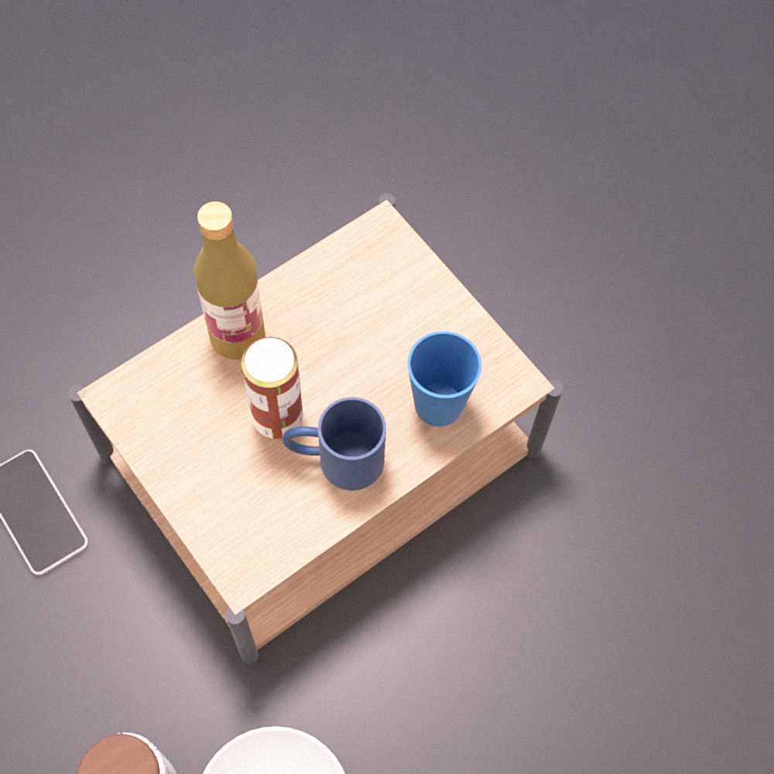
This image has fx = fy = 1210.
**Question:** Which has more distance from the camera: the point at (615, 25) or the can at (272, 386)?
[A] the point at (615, 25)
[B] the can at (272, 386)
**Answer:** [A] the point at (615, 25)

**Question:** Compute the depth of the point at (196, 321) in camera coordinates.
[A] 1.31 meters
[B] 5.00 meters
[C] 2.56 meters
**Answer:** [A] 1.31 meters

**Question:** Estimate the distance that separates the can at (272, 386) and the bottle at (227, 285).
[A] 0.11 meters
[B] 0.06 meters
**Answer:** [A] 0.11 meters

**Question:** Give me the range from the camera to the cup at (443, 375).
[A] 1.27 meters
[B] 0.75 meters
**Answer:** [A] 1.27 meters

**Question:** Find the depth of the bottle at (227, 285).
[A] 1.16 meters
[B] 4.26 meters
[C] 2.22 meters
**Answer:** [A] 1.16 meters

